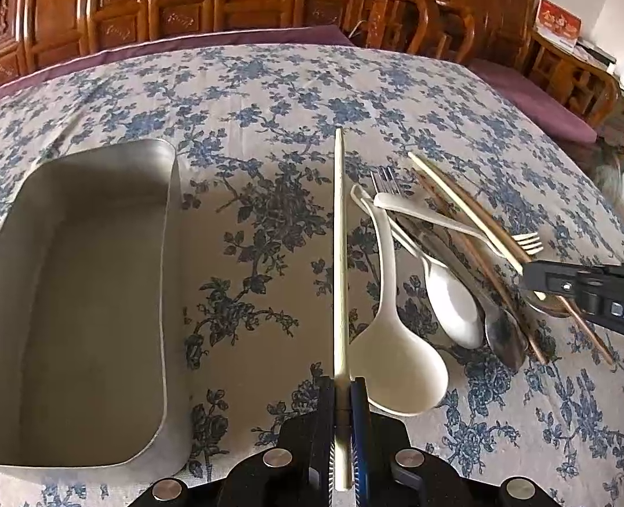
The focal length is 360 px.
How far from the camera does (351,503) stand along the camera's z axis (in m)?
0.14

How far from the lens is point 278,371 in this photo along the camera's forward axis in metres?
0.18

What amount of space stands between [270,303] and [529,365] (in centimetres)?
17.7

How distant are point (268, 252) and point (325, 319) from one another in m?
0.06

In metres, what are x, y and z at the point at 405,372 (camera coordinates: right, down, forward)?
(0.050, 0.063, 0.179)

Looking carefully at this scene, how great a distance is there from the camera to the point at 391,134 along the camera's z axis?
37.1cm

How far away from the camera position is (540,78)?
1155mm

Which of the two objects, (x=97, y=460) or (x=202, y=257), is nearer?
(x=97, y=460)

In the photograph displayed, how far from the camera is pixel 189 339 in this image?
19.2 cm

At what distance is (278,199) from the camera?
276 millimetres

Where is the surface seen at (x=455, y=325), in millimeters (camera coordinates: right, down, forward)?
(89, 44, 205)

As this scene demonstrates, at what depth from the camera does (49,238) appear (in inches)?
8.65

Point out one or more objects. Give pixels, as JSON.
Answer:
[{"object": "pale chopstick", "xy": [339, 253]}]

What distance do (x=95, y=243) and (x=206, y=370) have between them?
0.440 feet

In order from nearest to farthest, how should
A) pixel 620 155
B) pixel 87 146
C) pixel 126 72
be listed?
pixel 87 146
pixel 126 72
pixel 620 155

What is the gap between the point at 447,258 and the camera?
24.2cm

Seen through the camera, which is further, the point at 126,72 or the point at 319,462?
the point at 126,72

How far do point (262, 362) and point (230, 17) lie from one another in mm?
1213
